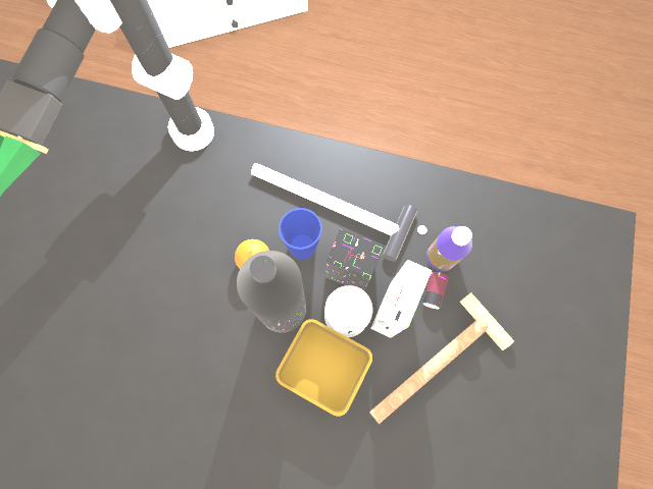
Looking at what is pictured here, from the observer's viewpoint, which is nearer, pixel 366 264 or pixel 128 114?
pixel 366 264

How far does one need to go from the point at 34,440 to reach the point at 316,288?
0.541 meters

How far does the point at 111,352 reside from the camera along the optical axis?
0.809m

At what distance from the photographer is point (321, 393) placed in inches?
31.16

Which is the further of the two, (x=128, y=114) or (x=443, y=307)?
(x=128, y=114)

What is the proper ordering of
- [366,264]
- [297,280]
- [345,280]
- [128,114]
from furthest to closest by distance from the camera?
[128,114] > [345,280] > [366,264] > [297,280]

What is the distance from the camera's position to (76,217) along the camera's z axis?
881mm

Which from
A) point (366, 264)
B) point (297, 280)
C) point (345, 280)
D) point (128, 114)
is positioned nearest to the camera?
point (297, 280)

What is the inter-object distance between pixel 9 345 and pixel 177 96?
0.534m

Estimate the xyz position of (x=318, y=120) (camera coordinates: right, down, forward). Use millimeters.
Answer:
(-30, -481, 1764)

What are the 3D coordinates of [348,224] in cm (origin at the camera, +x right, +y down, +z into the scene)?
(4.3, -3.9, 88.6)

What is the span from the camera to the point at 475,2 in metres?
1.944

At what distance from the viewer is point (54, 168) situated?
0.910 meters

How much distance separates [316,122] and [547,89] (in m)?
0.937

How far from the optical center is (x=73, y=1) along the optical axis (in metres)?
0.562

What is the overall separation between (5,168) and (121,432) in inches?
18.63

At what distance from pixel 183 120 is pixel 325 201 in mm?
306

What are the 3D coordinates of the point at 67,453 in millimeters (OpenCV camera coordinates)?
(-432, 350, 760)

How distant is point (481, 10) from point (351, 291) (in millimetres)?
1710

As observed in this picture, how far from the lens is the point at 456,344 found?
2.619 feet

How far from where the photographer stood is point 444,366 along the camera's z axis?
792mm

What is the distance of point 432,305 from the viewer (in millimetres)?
817
